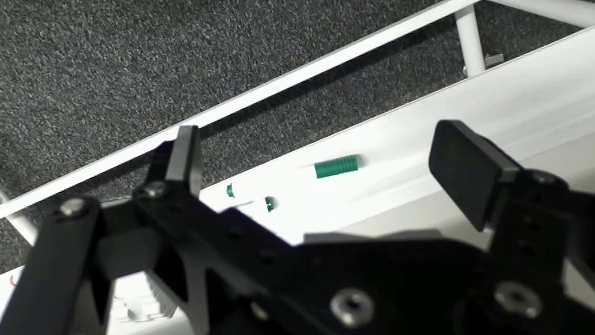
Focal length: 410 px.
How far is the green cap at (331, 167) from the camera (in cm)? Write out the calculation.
Actual size ≈ 4.5 cm
Opposite edges: (315, 171), (358, 162)
Size in pixels = sqrt((358 - 315)^2 + (171 - 162)^2) = 44 px
Distance = focal length * actual size / size in pixels = 410 * 4.5 / 44 = 41.9 cm
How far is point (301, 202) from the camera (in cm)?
44.6
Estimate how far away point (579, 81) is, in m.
0.409
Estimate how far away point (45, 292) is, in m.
0.084
